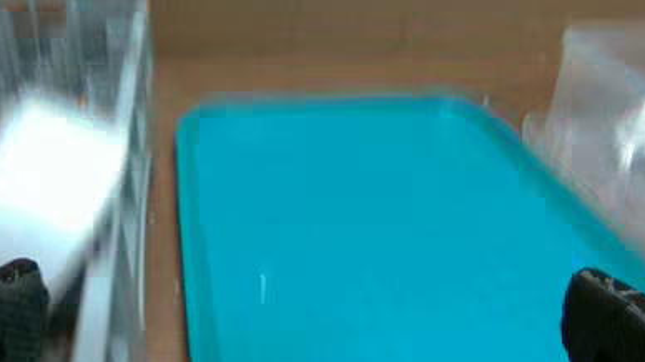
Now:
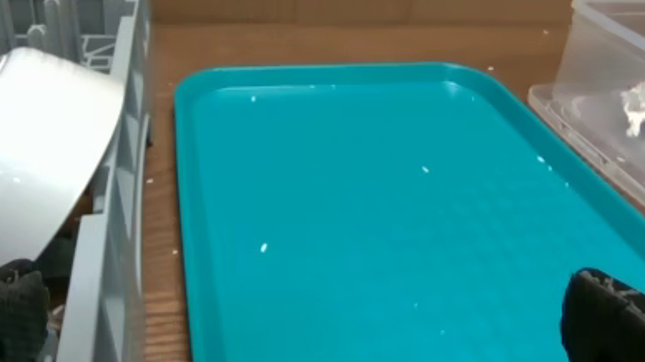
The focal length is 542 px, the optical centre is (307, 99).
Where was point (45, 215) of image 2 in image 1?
[57, 257]
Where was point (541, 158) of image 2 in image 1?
[535, 188]
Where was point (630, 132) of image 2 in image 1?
[622, 162]
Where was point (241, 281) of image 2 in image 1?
[242, 317]
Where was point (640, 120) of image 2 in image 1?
[632, 151]
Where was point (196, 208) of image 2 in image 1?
[198, 243]
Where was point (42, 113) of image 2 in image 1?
[51, 161]
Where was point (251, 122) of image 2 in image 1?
[251, 154]
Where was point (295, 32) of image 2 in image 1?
[294, 62]
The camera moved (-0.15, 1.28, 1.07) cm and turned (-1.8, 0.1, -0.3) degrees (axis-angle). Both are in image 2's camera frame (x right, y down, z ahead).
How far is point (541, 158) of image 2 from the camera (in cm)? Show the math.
Same point in image 1: (535, 188)
Lens distortion: small
Without the rotation = (535, 188) rotated by (1.8, -0.1, 0.3) degrees = (532, 172)
Shift in y = 172 − 158 = 14 px
Pixels from centre = 172 − 99 = 73 px
Depth = (focal length × move down − pixels from centre × move ahead) / shift = (542 × 1.28 − 73 × 1.07) / 14 = (693.76 − 78.11) / 14 = 615.65 / 14 = 44.0 cm
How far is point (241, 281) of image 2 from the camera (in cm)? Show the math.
Same point in image 1: (242, 317)
Lens distortion: small
Without the rotation = (242, 317) rotated by (1.8, -0.1, 0.3) degrees = (241, 297)
Shift in y = 297 − 281 = 16 px
Pixels from centre = 297 − 99 = 198 px
Depth = (focal length × move down − pixels from centre × move ahead) / shift = (542 × 1.28 − 198 × 1.07) / 16 = (693.76 − 211.86) / 16 = 481.9 / 16 = 30.1 cm
